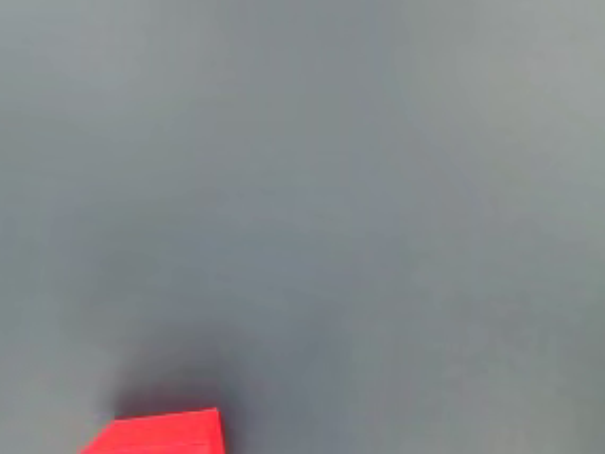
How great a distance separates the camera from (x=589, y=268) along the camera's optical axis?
188mm

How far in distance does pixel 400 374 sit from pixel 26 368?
0.12 meters

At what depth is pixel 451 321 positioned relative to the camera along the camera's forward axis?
17.6 centimetres

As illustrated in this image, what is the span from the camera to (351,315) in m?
0.17

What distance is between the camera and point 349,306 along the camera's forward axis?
6.72 inches

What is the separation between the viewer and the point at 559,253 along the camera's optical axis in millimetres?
186

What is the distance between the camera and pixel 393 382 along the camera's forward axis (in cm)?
17.1

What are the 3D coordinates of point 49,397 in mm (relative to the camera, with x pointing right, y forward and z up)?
(-80, 149, -54)

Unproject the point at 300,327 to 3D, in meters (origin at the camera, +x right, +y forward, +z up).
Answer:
(-0.001, 0.167, -0.033)

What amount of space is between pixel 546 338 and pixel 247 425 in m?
0.10

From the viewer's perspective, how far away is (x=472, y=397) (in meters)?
0.18

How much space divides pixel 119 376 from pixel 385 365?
8.5cm

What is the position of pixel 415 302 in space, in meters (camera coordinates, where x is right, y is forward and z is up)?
(0.035, 0.174, -0.025)

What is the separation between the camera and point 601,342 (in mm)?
186

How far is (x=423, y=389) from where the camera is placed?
17.3 cm
